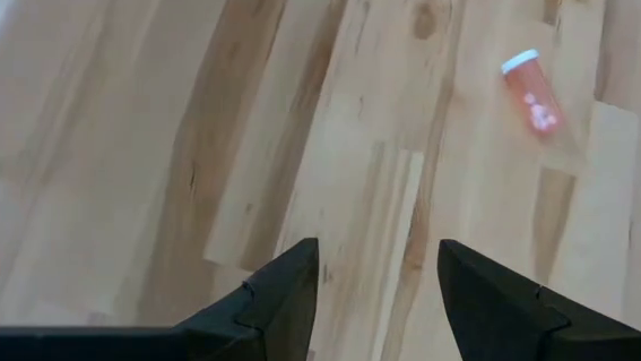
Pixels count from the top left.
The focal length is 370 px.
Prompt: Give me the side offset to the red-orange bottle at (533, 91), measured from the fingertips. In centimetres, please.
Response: 14.1cm right.

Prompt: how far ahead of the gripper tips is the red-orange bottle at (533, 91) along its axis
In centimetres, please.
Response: 21.9cm.

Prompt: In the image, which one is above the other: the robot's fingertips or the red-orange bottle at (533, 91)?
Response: The red-orange bottle at (533, 91).

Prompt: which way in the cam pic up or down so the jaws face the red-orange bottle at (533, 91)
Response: Up.

